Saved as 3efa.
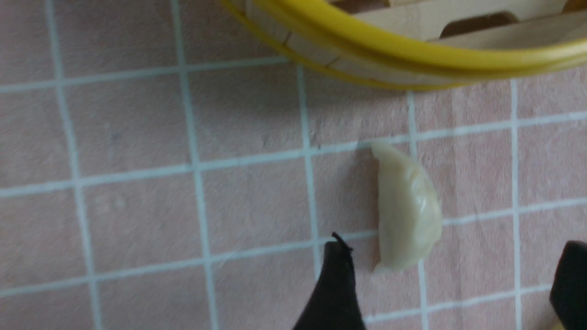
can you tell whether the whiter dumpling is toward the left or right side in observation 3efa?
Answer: right
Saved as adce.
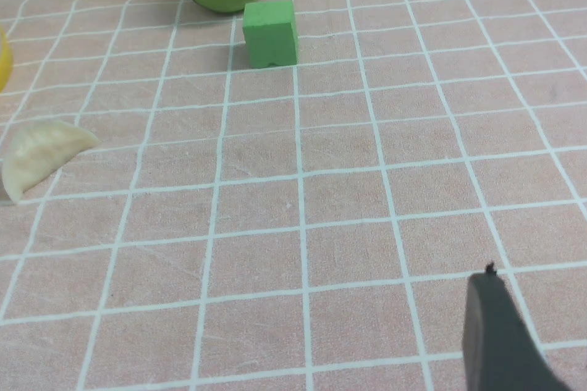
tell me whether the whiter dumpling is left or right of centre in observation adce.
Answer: left
